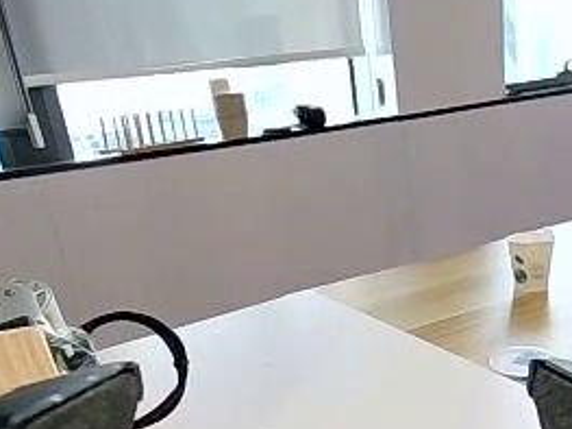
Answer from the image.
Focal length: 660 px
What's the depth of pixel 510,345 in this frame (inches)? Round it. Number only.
32
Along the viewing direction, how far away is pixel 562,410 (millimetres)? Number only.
85
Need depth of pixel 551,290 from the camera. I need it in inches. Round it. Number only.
39
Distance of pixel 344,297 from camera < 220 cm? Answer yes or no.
yes
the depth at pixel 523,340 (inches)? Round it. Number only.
32
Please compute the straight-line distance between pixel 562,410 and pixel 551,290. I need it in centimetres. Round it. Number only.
98
